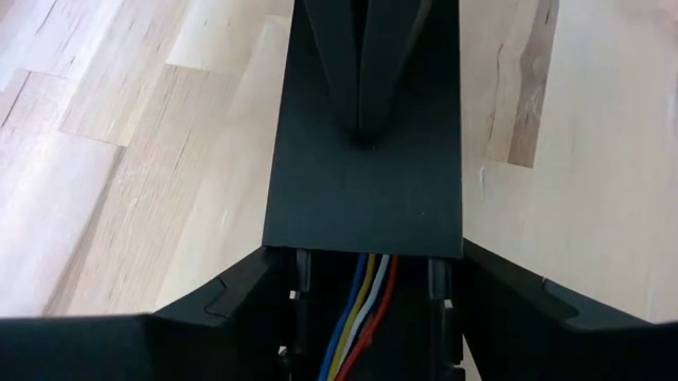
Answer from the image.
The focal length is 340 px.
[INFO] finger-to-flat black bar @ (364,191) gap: 3 cm.
